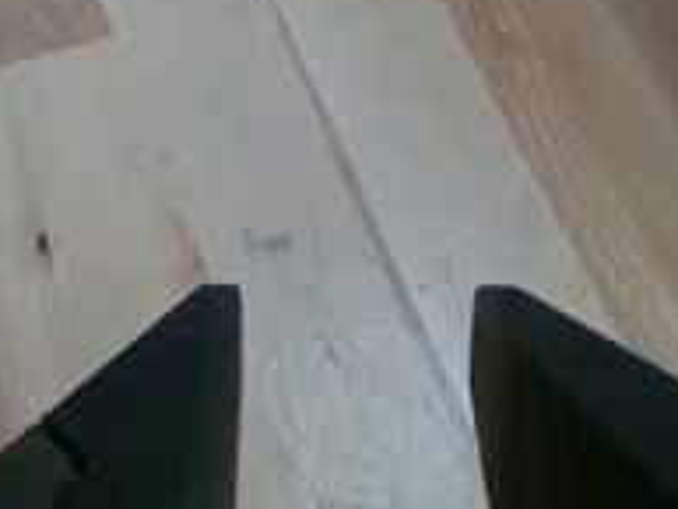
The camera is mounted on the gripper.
[request] In terms of depth, which comes first from the camera: the surface at (173, 370) or the surface at (107, 272)?
[reply] the surface at (173, 370)
[request] From where the camera stands, is the surface at (198, 447) or the surface at (328, 314) closer?
[reply] the surface at (198, 447)
[request] Tell me how far it is between the surface at (173, 370) and the surface at (198, 447). Round it. Write numbers in words.
[reply] one centimetre
